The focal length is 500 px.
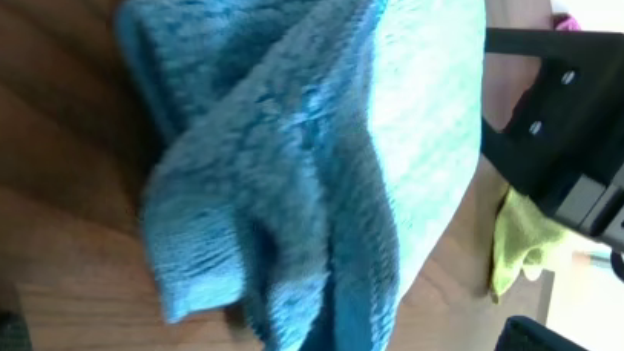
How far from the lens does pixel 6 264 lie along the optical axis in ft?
0.29

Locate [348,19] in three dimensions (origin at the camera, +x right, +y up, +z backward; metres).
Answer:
(0.008, 0.033, -0.107)

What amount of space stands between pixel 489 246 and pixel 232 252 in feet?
1.37

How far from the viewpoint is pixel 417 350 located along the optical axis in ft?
1.11

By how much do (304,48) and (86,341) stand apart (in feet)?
0.27

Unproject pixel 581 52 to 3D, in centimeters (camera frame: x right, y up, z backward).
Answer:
(9.7, 4.5, -19.0)

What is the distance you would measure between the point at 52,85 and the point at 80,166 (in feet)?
0.06

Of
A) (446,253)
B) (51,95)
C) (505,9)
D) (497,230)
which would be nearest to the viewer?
(51,95)

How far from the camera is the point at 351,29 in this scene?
0.10 meters

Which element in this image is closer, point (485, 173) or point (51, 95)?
point (51, 95)

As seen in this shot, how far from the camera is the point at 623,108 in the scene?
0.607 feet

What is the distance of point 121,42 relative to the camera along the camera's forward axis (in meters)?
0.10

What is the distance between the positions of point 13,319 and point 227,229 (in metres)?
0.04

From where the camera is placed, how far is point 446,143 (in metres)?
0.17

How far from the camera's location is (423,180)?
15.9 cm

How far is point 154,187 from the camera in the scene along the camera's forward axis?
0.10 metres

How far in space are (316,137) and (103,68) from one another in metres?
0.05

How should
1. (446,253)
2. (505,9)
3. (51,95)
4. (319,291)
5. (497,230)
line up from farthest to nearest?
(497,230)
(505,9)
(446,253)
(319,291)
(51,95)

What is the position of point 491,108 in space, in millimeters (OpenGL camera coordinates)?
(139, 53, -408)

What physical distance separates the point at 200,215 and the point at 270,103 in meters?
0.03

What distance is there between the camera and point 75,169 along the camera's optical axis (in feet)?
0.33

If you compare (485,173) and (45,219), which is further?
(485,173)

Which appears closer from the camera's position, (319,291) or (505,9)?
(319,291)
